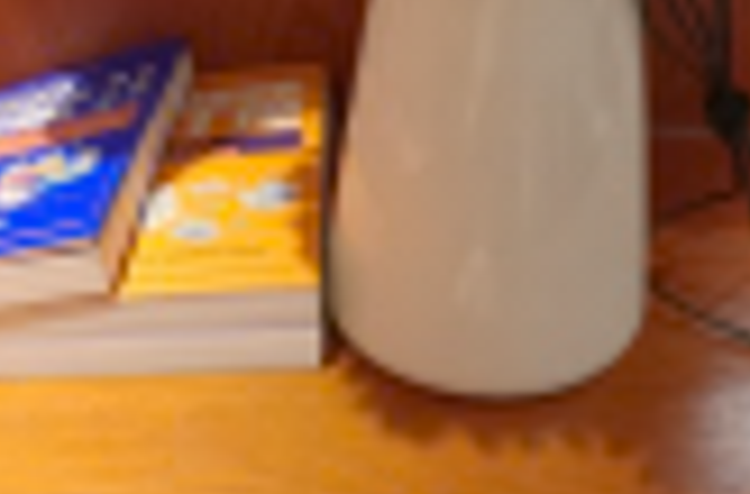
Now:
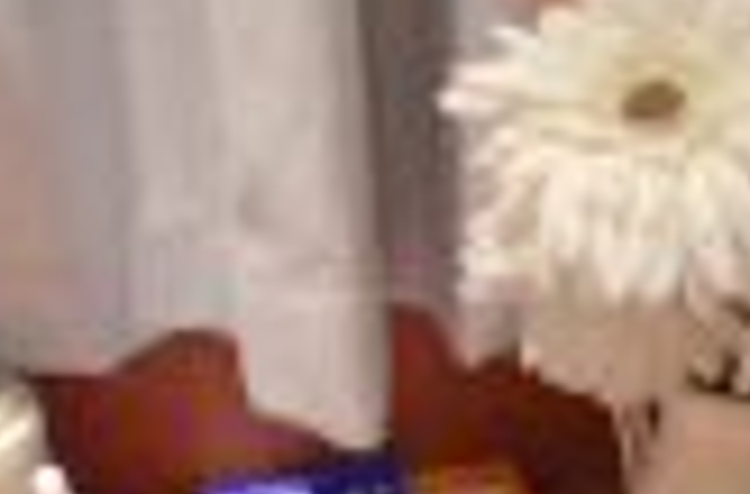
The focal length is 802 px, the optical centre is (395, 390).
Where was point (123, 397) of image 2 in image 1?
out of view
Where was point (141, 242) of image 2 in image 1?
out of view
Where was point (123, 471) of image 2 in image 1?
out of view
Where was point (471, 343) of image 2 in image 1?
out of view
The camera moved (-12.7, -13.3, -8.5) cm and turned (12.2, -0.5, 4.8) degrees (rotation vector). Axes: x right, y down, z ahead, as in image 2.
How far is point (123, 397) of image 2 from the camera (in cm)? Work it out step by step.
Same point in image 1: out of view, so can't triangulate
Depth by eye ≈ 48.9 cm
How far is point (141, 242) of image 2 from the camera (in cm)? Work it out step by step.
Same point in image 1: out of view, so can't triangulate
Depth by eye ≈ 41.8 cm
